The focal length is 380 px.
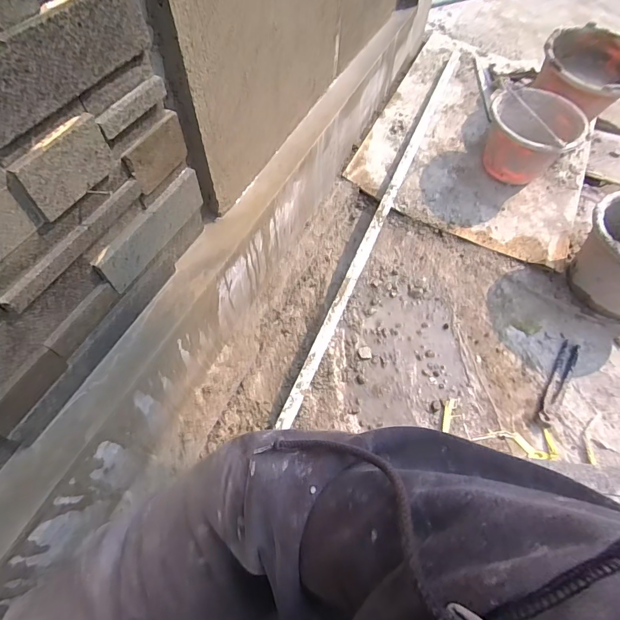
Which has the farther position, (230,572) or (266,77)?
(266,77)

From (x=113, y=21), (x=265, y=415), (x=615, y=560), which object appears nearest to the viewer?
(x=615, y=560)

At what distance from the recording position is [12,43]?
0.946ft

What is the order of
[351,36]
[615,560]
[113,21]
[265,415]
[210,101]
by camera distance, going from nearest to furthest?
[615,560], [113,21], [210,101], [265,415], [351,36]

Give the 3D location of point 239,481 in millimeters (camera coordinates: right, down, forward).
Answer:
(-52, 127, 281)

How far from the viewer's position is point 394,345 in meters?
0.823

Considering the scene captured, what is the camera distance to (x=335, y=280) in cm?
90.2

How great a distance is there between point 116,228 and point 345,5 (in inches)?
27.20

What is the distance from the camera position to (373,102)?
1.062m

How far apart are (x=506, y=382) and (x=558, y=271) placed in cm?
32.1

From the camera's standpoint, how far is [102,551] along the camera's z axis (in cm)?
27.8

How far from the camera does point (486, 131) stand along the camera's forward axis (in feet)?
3.619

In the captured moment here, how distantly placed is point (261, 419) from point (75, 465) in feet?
1.101

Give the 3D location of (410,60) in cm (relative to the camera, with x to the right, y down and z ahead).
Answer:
(32.6, -80.7, 122.8)

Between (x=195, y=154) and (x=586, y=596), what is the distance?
23.08 inches

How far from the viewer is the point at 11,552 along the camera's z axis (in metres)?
0.410

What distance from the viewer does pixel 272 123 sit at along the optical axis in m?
0.684

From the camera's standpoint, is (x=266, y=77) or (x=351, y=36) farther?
(x=351, y=36)

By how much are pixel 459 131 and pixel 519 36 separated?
619 millimetres

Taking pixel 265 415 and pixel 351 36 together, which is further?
pixel 351 36

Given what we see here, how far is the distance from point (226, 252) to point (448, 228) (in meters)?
0.613

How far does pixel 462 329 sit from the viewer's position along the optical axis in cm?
83.5

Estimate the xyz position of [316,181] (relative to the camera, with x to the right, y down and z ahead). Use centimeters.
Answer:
(1.4, -29.3, 86.5)
